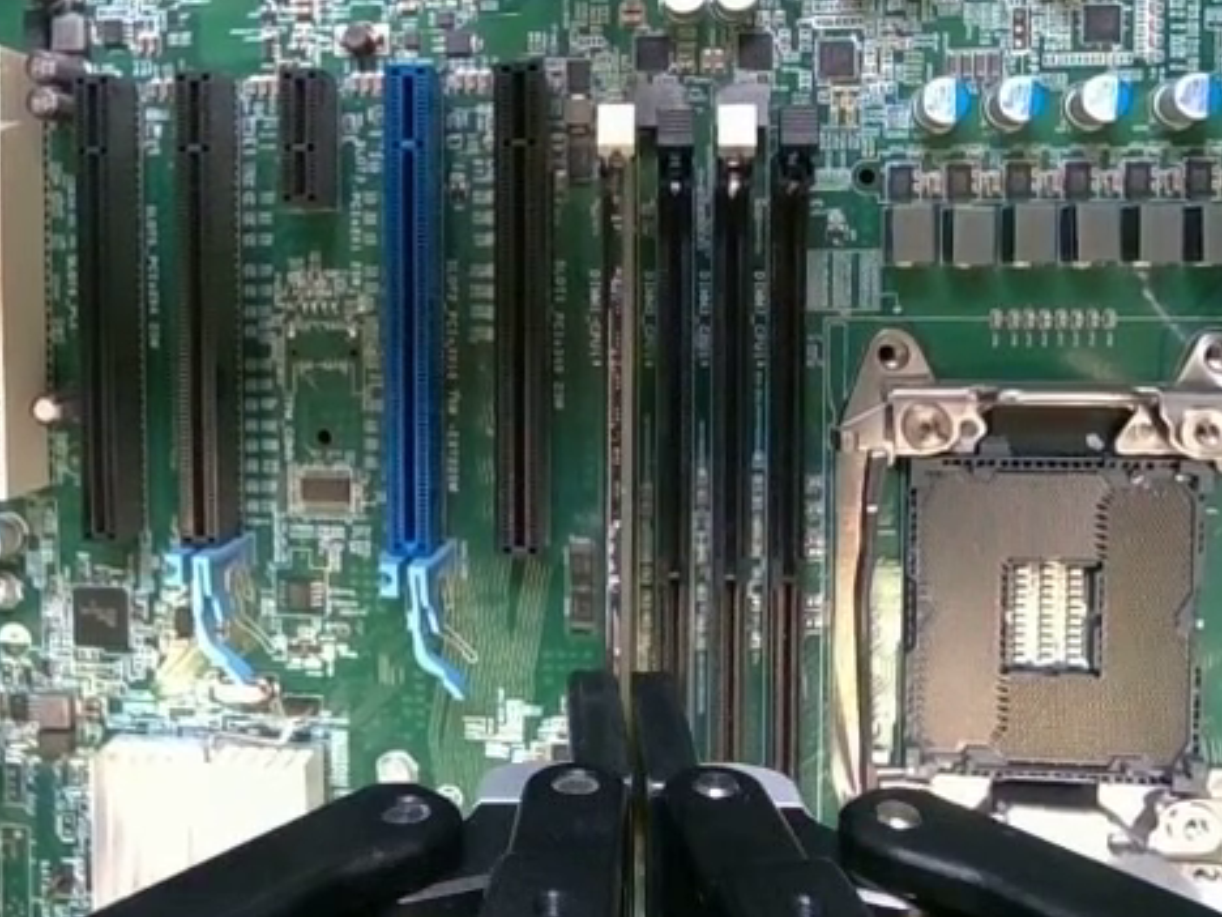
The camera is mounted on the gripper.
Which direction, left or right, would you tug the empty CPU socket to get it nearer the middle of the image?

Left.

Does a tool sliding straight from the empty CPU socket to the ram move toward the image's left edge?

Yes.

